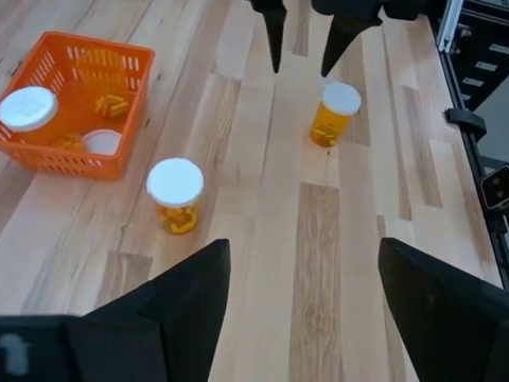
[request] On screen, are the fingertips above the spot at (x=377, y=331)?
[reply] yes
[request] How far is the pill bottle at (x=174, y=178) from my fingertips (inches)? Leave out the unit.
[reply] 7.9
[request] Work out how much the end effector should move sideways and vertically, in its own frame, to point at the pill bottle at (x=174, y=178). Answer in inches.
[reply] left by 3.8; down by 1.2
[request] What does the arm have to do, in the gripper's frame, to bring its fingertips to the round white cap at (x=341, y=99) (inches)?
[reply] right by 2.3; up by 1.0; forward by 11.5
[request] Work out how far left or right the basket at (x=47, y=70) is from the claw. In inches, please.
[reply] left by 9.8
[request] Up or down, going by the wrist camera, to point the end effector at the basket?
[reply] up
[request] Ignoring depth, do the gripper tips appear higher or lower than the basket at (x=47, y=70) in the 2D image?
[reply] lower
